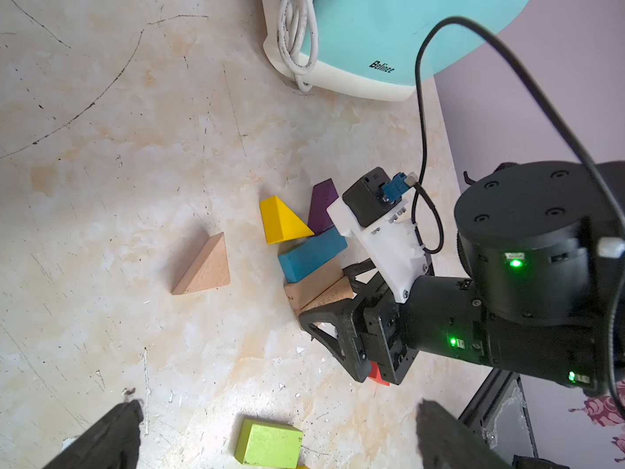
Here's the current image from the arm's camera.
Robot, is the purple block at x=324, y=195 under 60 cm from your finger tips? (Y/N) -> Y
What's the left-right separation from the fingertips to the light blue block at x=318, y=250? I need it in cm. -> 5.0 cm right
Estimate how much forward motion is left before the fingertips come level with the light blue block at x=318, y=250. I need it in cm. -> about 22.1 cm
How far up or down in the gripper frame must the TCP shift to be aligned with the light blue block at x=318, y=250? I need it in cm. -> 5.2 cm down
